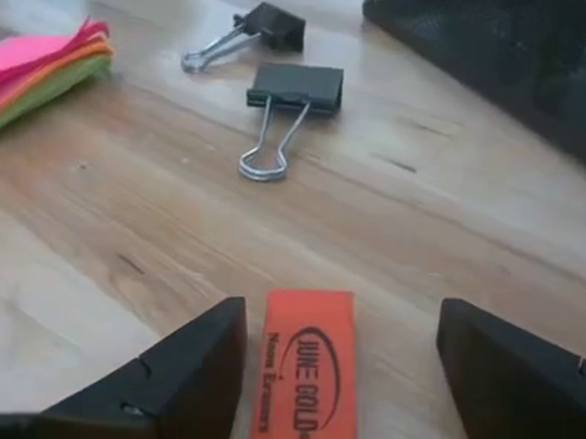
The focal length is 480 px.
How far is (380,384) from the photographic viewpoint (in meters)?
0.086

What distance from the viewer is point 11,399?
0.273 feet

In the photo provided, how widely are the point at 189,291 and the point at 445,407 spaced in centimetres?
5.5

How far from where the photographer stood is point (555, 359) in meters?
0.073

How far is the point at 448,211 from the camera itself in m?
0.120

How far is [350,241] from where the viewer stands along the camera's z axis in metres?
0.113

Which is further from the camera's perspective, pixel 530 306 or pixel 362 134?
pixel 362 134

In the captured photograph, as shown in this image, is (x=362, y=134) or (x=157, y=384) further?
(x=362, y=134)

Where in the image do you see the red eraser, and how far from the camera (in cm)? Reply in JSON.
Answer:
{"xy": [303, 389], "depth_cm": 7.9}

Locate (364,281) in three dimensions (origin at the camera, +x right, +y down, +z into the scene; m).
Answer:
(0.015, 0.013, 0.104)

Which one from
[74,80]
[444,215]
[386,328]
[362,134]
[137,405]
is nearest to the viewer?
[137,405]

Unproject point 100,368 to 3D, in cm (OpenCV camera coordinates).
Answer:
(-3.6, 2.8, 8.8)

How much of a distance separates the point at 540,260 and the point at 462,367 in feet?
0.121

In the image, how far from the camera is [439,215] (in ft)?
0.388

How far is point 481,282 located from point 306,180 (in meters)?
0.052

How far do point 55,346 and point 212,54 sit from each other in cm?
13.4

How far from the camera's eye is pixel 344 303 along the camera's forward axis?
3.74 inches

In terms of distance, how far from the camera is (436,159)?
0.136 m
